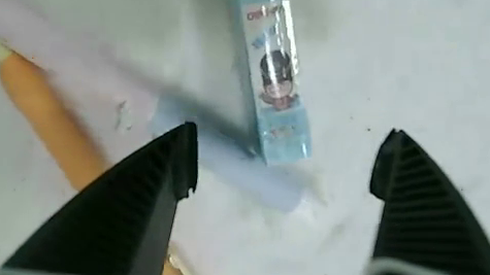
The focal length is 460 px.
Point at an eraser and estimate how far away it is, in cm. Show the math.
Pixel: (262, 3)
Edges: (247, 68), (298, 60)
Size in the image = sqrt((298 - 247)**2 + (68 - 60)**2) = 52 px
Real size ~ 1.6 cm
Distance from the camera = focal length * real size / size in the image = 460 * 1.6 / 52 = 14.2 cm
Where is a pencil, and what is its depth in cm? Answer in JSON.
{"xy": [74, 151], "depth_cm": 14.9}
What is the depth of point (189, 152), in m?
0.124
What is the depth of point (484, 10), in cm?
15.3
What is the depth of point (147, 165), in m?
0.114
